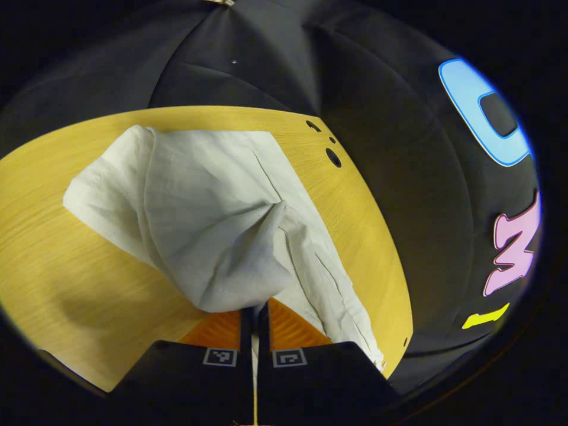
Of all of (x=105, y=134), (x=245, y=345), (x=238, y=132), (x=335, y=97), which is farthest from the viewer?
(x=335, y=97)

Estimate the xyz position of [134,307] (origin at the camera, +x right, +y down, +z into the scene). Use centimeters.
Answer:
(-9.5, 7.2, 8.0)

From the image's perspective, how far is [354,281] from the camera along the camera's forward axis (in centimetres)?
26.7

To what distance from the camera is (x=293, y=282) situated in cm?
17.8

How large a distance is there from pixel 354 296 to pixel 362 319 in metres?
0.055

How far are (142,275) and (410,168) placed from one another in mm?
539

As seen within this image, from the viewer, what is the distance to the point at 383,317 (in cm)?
30.7

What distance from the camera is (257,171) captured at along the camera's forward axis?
0.680 ft

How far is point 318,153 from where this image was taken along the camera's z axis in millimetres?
360

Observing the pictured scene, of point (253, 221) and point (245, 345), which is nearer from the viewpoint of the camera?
point (245, 345)

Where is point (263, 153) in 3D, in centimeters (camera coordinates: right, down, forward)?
(-2.4, -8.7, 23.1)

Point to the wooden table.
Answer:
(38, 260)

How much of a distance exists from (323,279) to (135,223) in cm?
19.7

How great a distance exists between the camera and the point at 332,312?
0.194 m

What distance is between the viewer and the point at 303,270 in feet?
0.625

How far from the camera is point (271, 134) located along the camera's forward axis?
0.274m

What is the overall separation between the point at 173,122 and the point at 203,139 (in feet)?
0.147

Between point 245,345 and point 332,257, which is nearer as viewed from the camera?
point 245,345
